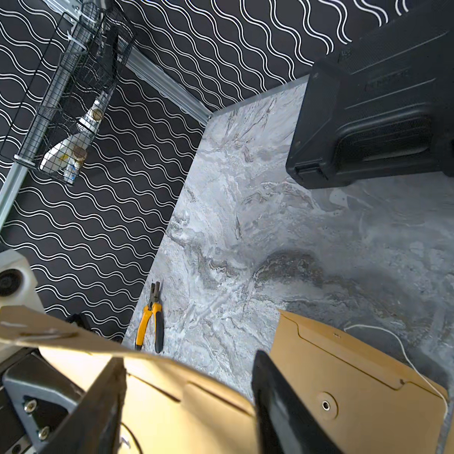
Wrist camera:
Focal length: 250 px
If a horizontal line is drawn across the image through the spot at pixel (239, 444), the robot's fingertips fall above it.
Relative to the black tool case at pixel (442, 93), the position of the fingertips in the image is lower.
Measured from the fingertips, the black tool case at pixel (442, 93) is 326 millimetres away.
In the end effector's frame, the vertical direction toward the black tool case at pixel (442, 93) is up.
